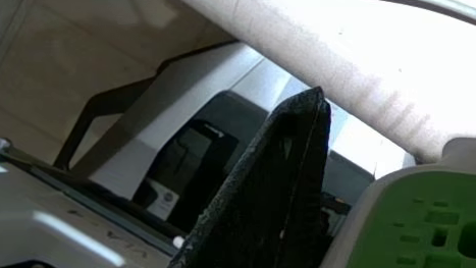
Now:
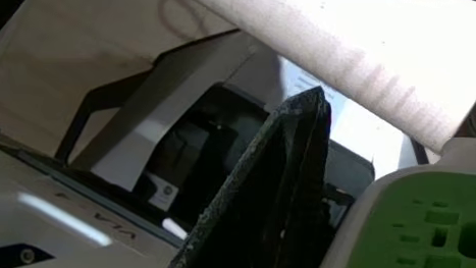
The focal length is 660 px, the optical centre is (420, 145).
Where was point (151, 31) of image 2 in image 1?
[154, 36]
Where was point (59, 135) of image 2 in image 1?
[60, 139]
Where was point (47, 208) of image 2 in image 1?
[61, 227]
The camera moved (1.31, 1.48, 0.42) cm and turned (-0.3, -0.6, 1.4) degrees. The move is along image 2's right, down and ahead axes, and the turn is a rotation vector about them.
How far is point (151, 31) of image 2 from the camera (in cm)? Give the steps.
Same point in image 1: (154, 36)
Lens distortion: small
With the camera's turn undone = (154, 36) rotated by (0.3, 0.6, -1.4) degrees = (159, 39)
Parallax in x = 159 - 151 = 8 px, too small to triangulate
Depth ≈ 110.7 cm
